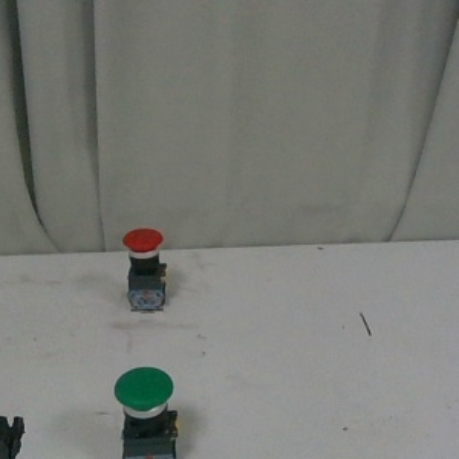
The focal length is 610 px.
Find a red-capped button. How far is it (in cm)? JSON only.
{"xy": [139, 240], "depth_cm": 57.8}
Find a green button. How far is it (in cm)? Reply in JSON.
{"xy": [144, 389], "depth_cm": 39.4}
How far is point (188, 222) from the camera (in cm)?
68.9
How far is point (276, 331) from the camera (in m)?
0.57
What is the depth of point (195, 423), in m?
0.47
